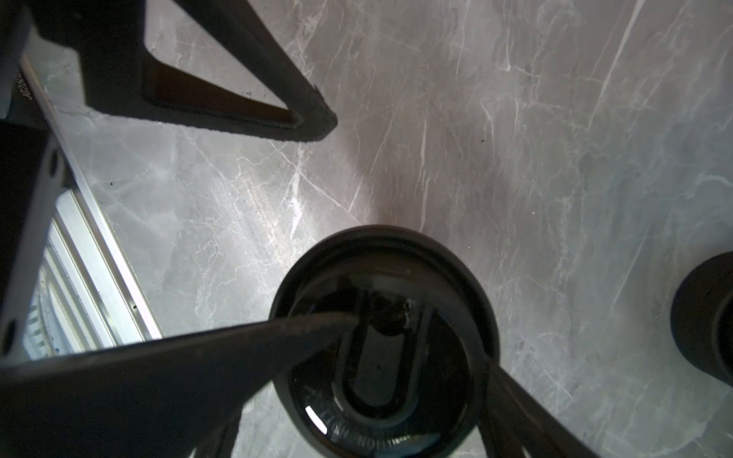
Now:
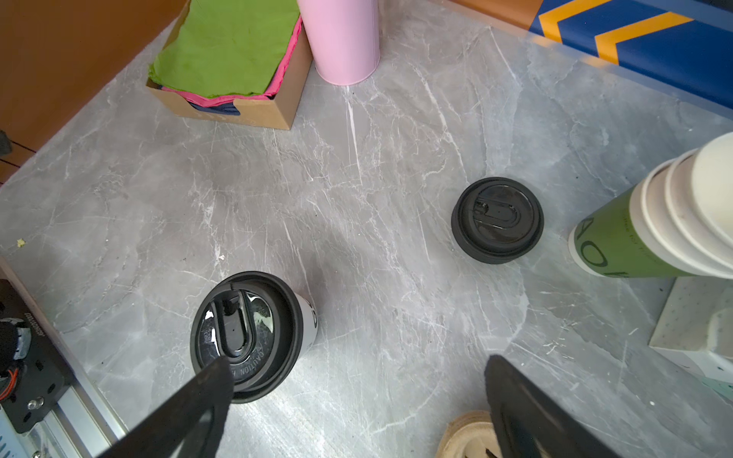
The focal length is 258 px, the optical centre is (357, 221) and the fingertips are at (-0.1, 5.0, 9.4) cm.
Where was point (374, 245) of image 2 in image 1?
[546, 242]
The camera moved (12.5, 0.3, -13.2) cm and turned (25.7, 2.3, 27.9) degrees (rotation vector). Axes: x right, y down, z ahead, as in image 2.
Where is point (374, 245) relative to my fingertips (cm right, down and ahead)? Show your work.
In image 1: (546, 242)
Lens distortion: small
Without the rotation = (546, 242) rotated by (-25.7, -2.3, -27.9) degrees = (557, 265)
Parallax in x = 557 − 374 = 183 px
Pixels from centre = 557 − 357 = 200 px
Depth = (focal length × move right − pixels from centre × move ahead) ÷ parallax = (258 × 12.5 − 200 × (-13.2)) ÷ 183 = (3225 − (-2640)) ÷ 183 = 5865 ÷ 183 = 32.0 cm
Right of the camera ≈ 2.1 cm
Down from the camera ≈ 2.8 cm
From the fingertips = (right, down, depth) − fingertips = (2.1, 2.8, 32.0) − (-0.1, 5.0, 9.4) = (2.2, -2.2, 22.6) cm
Between the fingers? no
